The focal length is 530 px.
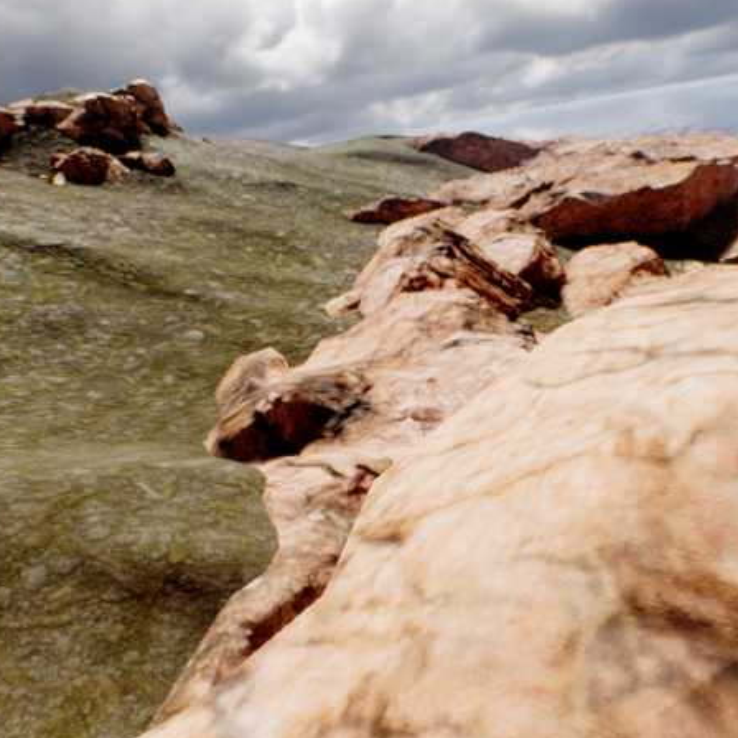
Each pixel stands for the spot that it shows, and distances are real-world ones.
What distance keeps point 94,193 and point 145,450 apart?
50.6 m

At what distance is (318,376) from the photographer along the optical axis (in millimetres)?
28051

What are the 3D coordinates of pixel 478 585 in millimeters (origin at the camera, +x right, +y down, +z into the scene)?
(791, 1563, 3595)

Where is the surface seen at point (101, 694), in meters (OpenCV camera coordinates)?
(-6.34, 7.74, 12.08)

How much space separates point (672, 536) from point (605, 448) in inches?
36.0

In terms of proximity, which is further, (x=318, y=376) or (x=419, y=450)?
(x=318, y=376)

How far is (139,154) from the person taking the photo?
232 feet

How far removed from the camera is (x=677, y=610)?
2747 millimetres

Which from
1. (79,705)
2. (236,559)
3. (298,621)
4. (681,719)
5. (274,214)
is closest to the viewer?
(681,719)

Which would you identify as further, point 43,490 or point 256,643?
point 43,490

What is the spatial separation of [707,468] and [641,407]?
91 cm

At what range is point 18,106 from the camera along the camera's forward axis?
7412 cm

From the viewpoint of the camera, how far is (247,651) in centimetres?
1313

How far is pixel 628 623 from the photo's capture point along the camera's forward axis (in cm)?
282

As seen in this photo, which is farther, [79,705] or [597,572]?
[79,705]

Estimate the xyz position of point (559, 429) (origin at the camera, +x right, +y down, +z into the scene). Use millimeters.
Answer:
(1777, 571, 4772)

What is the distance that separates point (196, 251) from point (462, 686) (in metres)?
52.7

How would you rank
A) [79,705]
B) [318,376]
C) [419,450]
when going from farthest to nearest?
[318,376]
[79,705]
[419,450]

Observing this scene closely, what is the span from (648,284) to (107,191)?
197 feet

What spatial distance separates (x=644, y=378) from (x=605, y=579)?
2274 millimetres

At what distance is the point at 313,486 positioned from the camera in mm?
20212

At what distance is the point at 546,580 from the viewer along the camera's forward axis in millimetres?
3352

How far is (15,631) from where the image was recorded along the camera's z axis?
41.5 feet
